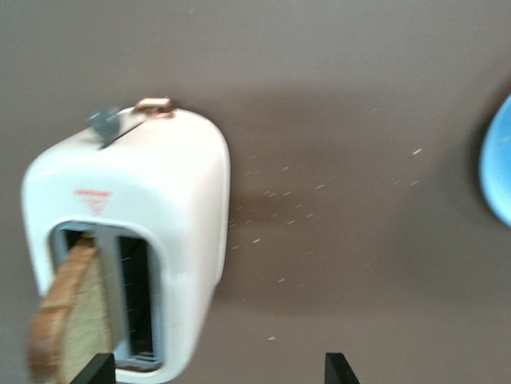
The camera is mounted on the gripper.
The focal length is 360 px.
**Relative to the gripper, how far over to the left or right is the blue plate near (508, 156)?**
Right 27.1 cm

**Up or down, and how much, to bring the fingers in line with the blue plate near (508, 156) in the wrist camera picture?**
Up 11.4 cm

